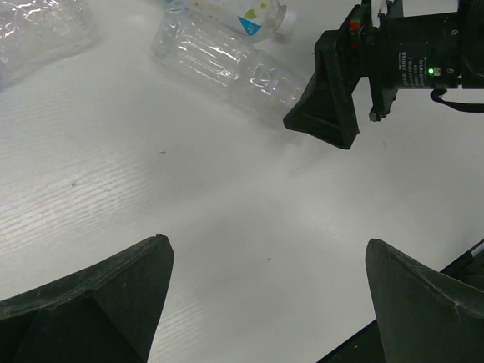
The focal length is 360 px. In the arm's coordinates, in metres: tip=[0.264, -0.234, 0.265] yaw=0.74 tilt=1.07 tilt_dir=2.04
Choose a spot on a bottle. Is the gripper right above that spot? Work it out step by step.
Bottle: pixel (215, 63)
Spot straight below the gripper: (170, 245)
Gap right in the image ≈ 0.042 m
Gap up in the image ≈ 0.209 m
Image right, in the arm's axes = (cos(yaw), sin(yaw)) = (cos(0.74), sin(0.74)) = (0.738, 0.674)
Image up, in the arm's axes = (-sin(yaw), cos(yaw)) = (-0.674, 0.738)
Move = gap right × image right + gap up × image up = 0.042 × (0.738, 0.674) + 0.209 × (-0.674, 0.738) = (-0.110, 0.183) m
New position = tip + move = (0.264, -0.234) + (-0.110, 0.183) = (0.154, -0.051) m
Distance to move = √((-0.110)² + 0.183²) = 0.214 m
Lined up (within 0.02 m)? 0.214 ≥ 0.02, so no
